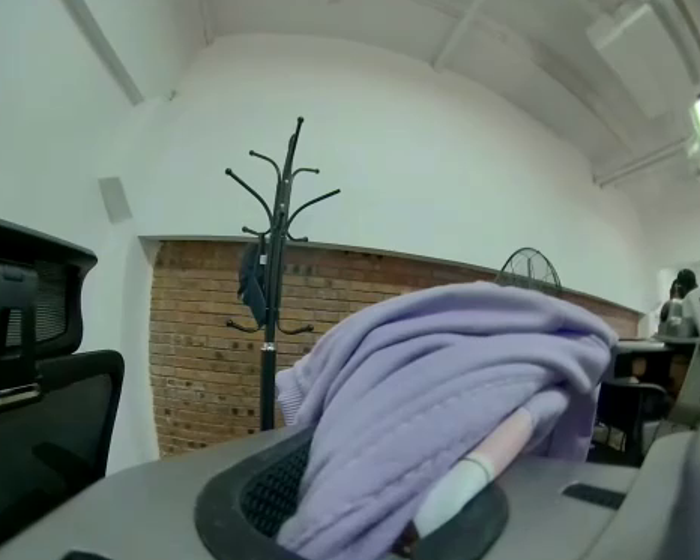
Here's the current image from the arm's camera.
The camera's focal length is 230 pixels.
In terms of distance from the camera, does point (x=496, y=200) exceed point (x=203, y=428)? Write 1 for yes and 0 for no. Answer: 1
In terms of distance from the camera, does point (x=482, y=246) exceed point (x=175, y=252)? Write 1 for yes and 0 for no. Answer: 1
Find the distance between point (x=314, y=251) and the camera. Tell me briefly. Answer: The depth at point (x=314, y=251) is 116.5 cm.
What is the direct line distance between point (x=482, y=246) and point (x=314, y=251)? Use a full sentence. Answer: The actual distance between point (x=482, y=246) and point (x=314, y=251) is close to 92.9 cm.
I'd like the distance from the camera to point (x=473, y=156). Tell me briefly. Answer: Point (x=473, y=156) sits 126.4 cm from the camera.
Point (x=443, y=227) is how far from the camera? Tell me briefly. Answer: The distance from the camera to point (x=443, y=227) is 116.3 cm.
Between point (x=496, y=200) and point (x=175, y=252), what's the distance? Tell me briefly. Answer: Point (x=496, y=200) and point (x=175, y=252) sit about 185.2 cm from each other.
